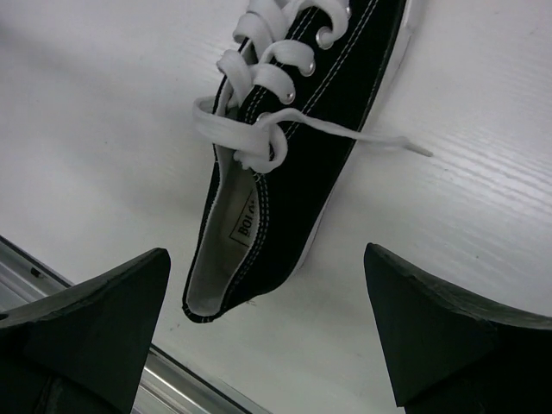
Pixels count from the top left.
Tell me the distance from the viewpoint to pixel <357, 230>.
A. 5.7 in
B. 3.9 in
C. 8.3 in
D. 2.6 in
C. 8.3 in
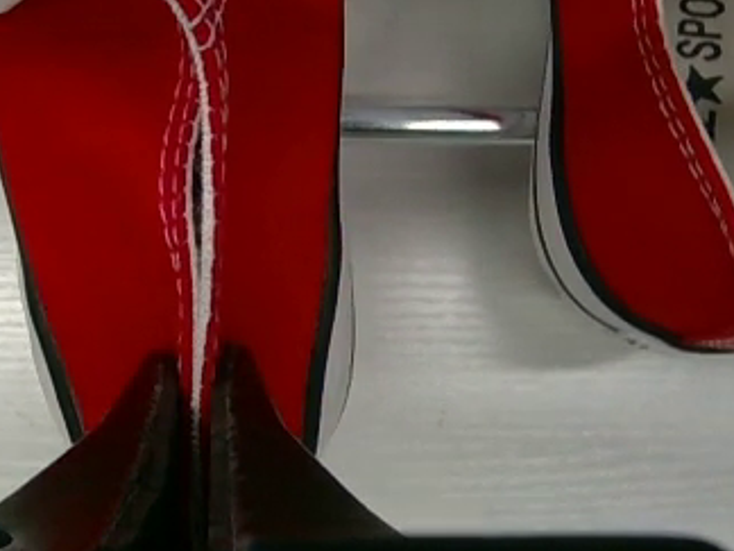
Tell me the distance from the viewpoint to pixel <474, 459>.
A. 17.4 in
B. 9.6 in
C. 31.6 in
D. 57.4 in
B. 9.6 in
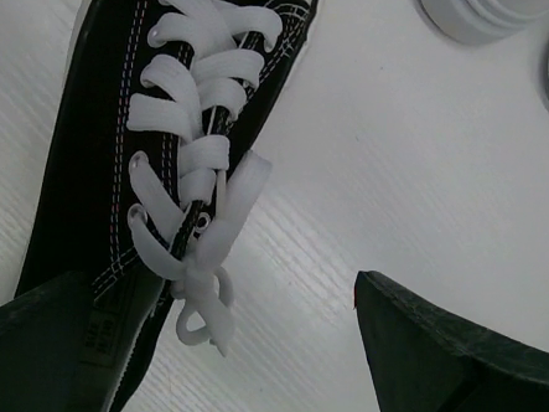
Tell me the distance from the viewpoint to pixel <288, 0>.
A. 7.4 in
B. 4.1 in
A. 7.4 in
